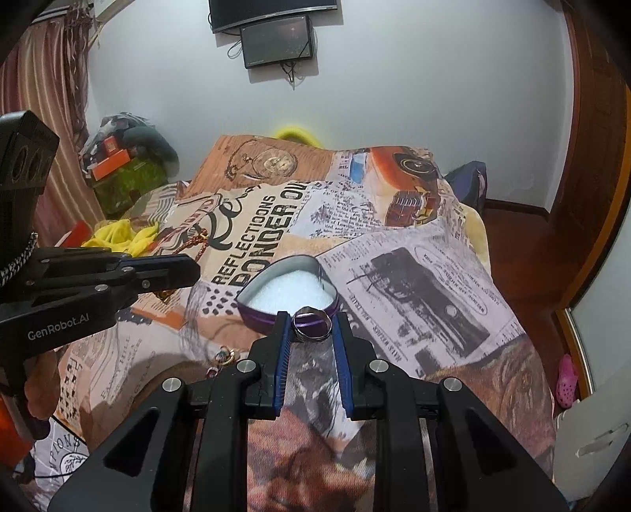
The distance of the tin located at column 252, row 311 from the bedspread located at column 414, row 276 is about 19 centimetres.
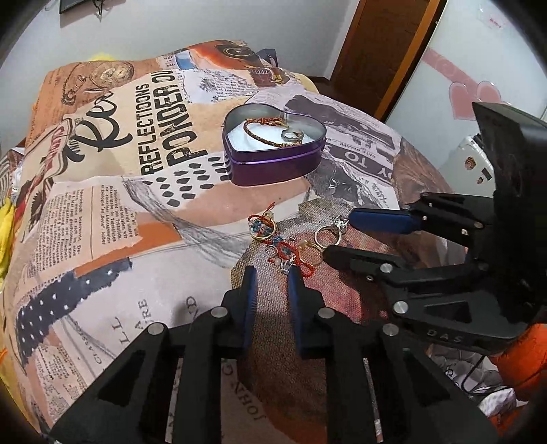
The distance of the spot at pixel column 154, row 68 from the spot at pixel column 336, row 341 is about 72 centimetres.
